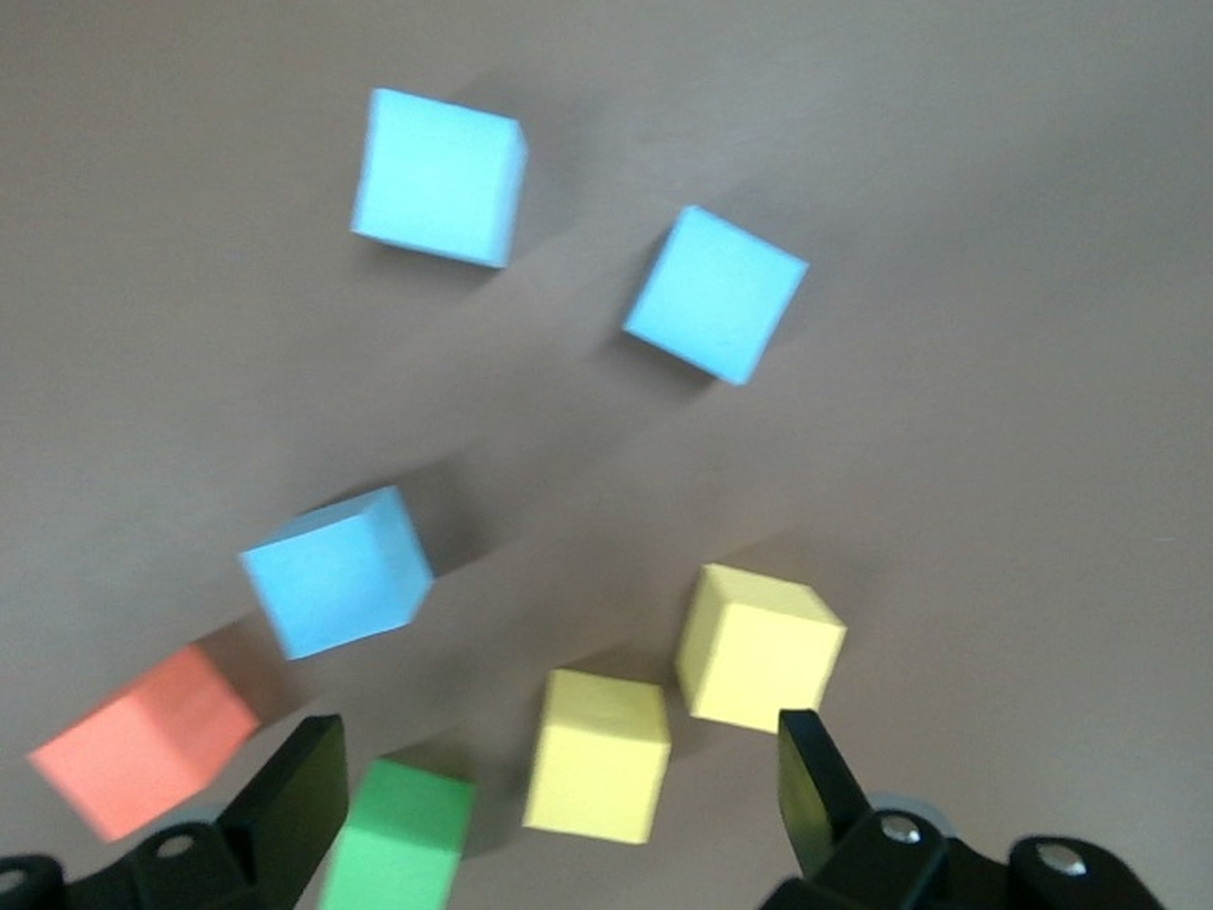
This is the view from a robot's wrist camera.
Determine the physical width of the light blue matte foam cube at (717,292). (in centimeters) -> 6.2cm
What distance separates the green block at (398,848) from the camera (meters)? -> 0.383m
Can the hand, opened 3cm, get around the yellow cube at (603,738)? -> No
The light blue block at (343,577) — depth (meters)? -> 0.351m
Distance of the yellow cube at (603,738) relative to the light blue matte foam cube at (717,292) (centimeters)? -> 22.6cm
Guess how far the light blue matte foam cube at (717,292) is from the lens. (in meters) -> 0.329m
